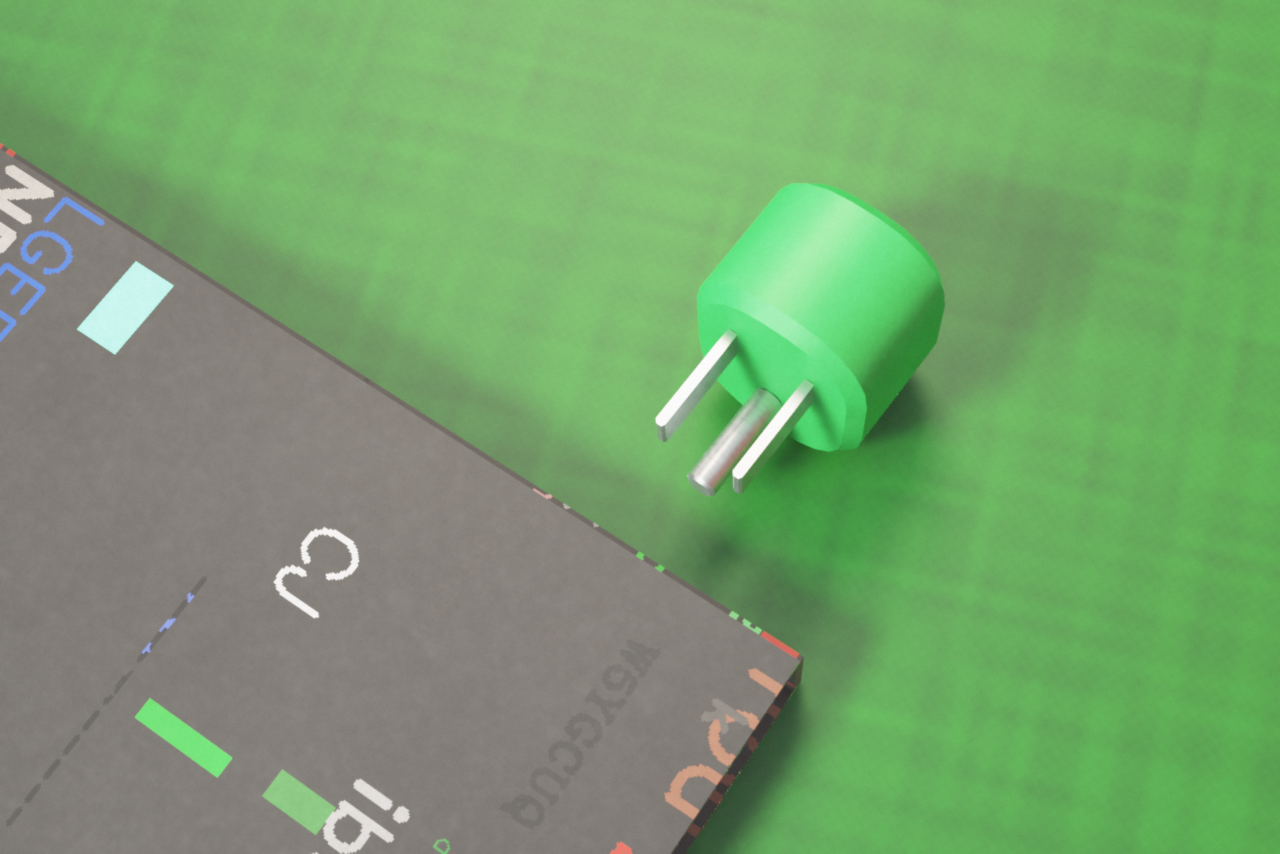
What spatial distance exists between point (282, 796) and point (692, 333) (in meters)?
0.091

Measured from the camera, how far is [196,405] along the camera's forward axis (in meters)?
0.266

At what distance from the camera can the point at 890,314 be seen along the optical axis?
9.70 inches

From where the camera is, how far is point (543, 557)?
25.5 cm

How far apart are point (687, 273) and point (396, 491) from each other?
0.059 m

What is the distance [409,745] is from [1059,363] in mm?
111

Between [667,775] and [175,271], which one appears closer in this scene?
[667,775]

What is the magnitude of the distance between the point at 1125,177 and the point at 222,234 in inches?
5.55

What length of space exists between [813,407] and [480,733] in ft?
0.208

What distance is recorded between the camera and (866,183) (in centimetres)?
29.1

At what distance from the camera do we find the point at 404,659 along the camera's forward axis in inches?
9.85

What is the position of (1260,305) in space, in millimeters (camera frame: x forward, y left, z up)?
(279, -93, 18)

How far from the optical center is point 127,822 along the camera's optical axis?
0.799ft

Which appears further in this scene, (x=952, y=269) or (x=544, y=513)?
(x=952, y=269)

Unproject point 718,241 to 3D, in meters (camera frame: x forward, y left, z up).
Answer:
(0.288, -0.012, 0.029)

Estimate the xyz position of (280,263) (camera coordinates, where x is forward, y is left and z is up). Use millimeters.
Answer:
(290, 56, 25)

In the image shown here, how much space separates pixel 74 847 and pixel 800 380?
0.373ft

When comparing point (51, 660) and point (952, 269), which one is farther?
point (952, 269)

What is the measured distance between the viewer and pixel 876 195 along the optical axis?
290 millimetres

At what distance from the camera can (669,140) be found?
0.295 m

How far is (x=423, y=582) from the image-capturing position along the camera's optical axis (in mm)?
254
